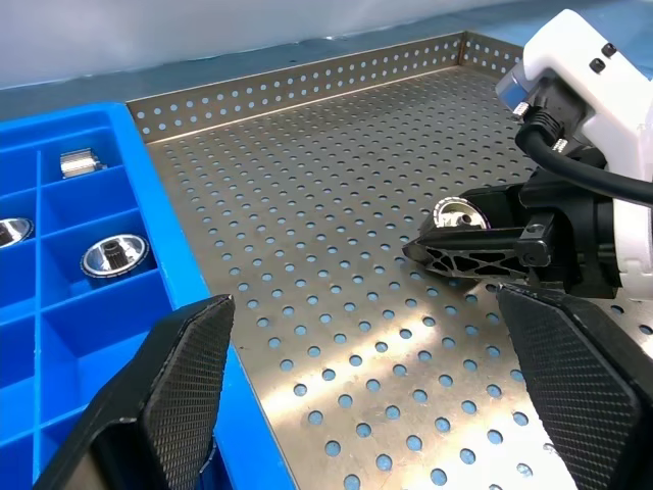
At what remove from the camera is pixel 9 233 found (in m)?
0.24

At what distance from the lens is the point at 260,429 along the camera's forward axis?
12.7 centimetres

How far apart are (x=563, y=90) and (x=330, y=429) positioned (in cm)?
17.7

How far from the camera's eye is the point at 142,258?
228 millimetres

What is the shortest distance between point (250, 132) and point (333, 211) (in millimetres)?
160

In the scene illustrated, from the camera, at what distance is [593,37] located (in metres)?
0.15

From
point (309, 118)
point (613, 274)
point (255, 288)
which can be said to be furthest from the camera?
point (309, 118)

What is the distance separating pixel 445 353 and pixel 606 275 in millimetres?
87

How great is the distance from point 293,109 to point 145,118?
0.15 meters

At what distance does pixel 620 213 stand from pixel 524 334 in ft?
0.34

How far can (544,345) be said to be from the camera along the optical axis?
0.08 m

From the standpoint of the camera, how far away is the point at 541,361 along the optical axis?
0.09 metres

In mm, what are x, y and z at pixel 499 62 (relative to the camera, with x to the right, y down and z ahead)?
(205, -223, 477)

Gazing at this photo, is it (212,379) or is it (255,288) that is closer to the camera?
(212,379)

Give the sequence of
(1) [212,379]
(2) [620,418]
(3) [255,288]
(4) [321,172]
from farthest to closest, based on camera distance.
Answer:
(4) [321,172], (3) [255,288], (1) [212,379], (2) [620,418]

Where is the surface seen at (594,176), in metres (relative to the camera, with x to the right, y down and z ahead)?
(0.088, -0.024, 0.132)

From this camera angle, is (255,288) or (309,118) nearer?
(255,288)

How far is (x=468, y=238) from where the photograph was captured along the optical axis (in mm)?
217

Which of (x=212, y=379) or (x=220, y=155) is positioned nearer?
(x=212, y=379)

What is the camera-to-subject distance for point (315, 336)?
23.1 cm

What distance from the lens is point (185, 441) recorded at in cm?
7.2

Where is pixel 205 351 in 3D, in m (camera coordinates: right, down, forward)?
(-0.026, 0.022, 0.085)
